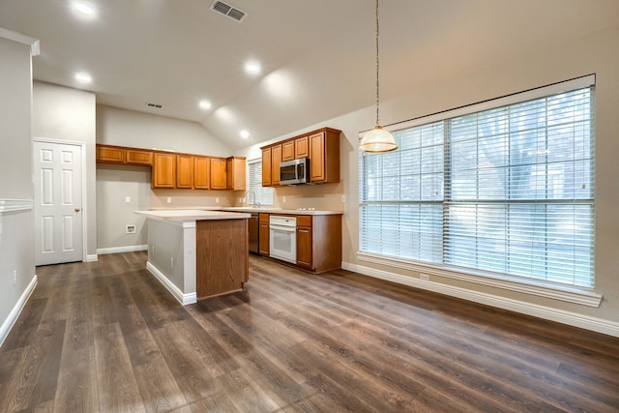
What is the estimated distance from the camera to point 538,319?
2555mm

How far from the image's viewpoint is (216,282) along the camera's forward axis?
3.16 m

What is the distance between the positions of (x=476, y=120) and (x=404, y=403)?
2.87 m

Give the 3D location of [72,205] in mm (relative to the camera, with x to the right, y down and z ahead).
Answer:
(-4177, -17, 4855)

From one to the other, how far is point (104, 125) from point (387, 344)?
21.7 feet

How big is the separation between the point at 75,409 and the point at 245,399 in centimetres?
86

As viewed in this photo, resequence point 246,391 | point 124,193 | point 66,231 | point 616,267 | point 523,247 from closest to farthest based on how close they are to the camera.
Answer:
point 246,391
point 616,267
point 523,247
point 66,231
point 124,193

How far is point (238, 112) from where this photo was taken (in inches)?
229

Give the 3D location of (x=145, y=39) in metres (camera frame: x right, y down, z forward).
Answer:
(-2.10, -2.15, 3.54)

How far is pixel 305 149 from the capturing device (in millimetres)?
4738

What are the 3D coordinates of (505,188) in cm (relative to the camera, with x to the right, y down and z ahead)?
(202, -19, 285)

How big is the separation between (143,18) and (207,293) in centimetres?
323

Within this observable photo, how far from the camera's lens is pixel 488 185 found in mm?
2963

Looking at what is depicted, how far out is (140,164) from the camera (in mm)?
5961

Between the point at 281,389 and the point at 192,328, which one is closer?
the point at 281,389

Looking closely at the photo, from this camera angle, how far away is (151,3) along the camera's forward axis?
293 cm

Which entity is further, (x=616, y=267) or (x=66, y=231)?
(x=66, y=231)

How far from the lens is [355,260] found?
4.31m

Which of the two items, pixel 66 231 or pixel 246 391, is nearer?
pixel 246 391

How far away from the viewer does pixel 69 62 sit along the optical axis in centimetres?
404

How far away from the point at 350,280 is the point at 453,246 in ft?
4.52

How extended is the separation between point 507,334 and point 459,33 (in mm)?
2785

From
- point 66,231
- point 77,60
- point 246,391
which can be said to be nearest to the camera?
point 246,391
